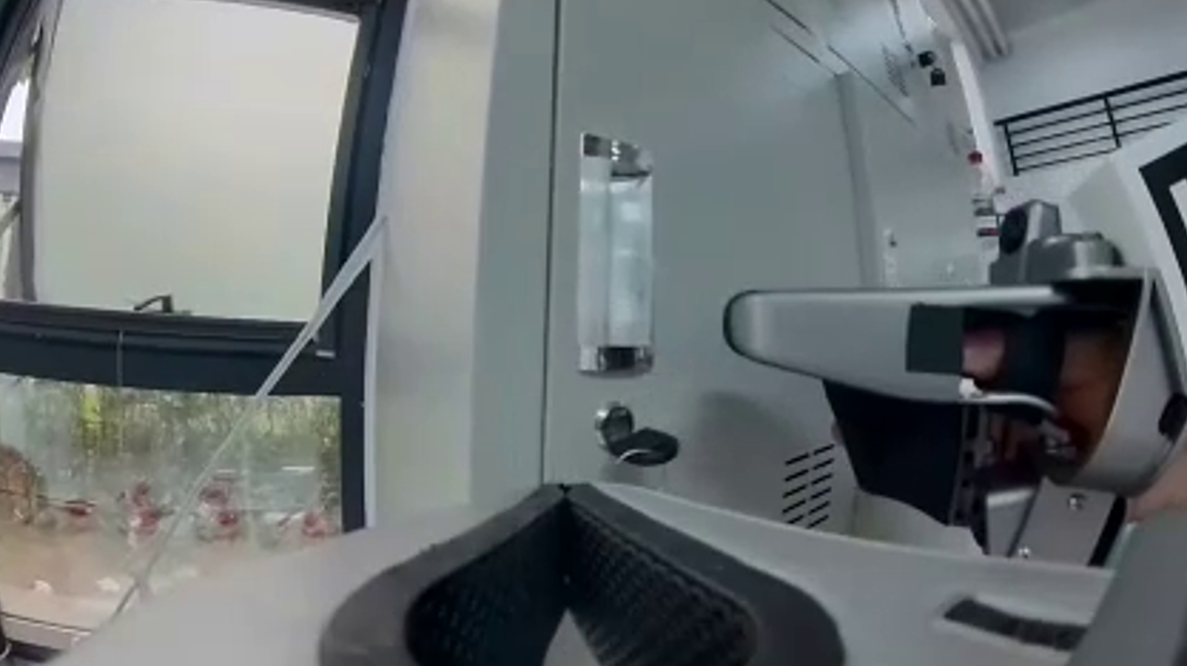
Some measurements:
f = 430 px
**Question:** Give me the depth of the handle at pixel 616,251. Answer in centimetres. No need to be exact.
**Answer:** roughly 19 centimetres

